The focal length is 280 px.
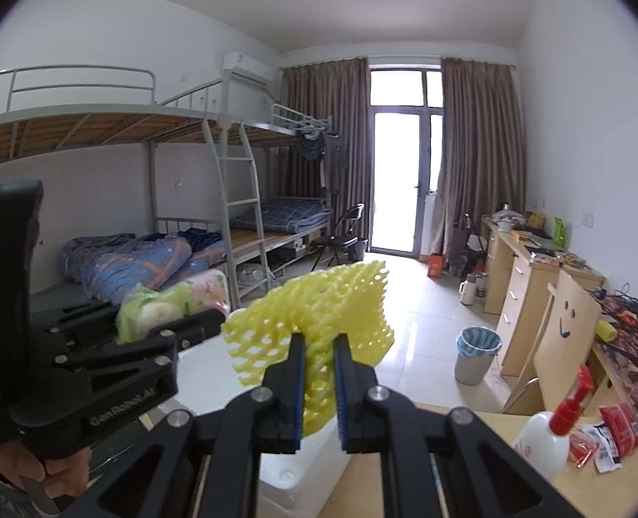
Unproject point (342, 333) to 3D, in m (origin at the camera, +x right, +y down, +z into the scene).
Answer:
(0.010, 0.033, 0.117)

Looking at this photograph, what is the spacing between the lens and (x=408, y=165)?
3285mm

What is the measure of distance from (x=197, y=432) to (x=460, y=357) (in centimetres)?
157.5

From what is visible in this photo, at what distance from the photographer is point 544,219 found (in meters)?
1.91

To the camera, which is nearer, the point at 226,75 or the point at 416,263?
the point at 226,75

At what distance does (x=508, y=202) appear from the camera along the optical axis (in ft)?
8.70

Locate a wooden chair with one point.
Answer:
(564, 337)

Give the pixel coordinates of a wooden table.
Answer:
(587, 498)

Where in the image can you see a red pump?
[546, 435]

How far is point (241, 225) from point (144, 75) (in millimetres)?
2006

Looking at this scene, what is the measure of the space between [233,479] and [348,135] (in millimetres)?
3686

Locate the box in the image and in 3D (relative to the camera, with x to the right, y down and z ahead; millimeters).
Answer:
(305, 485), at (-8, 138, 126)

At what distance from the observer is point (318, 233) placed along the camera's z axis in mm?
3427

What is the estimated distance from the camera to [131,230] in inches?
79.77

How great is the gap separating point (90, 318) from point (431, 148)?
12.034 feet

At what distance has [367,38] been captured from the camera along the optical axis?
2784mm

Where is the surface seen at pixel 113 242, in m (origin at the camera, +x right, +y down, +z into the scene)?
(-1.547, -0.143, 1.643)

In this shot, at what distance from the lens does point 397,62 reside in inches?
111.52

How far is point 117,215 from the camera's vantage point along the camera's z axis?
1.87 meters

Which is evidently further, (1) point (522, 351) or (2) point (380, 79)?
(2) point (380, 79)

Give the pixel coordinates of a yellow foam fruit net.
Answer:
(318, 319)

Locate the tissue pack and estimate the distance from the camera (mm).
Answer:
(166, 310), 139 mm

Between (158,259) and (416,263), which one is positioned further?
(416,263)
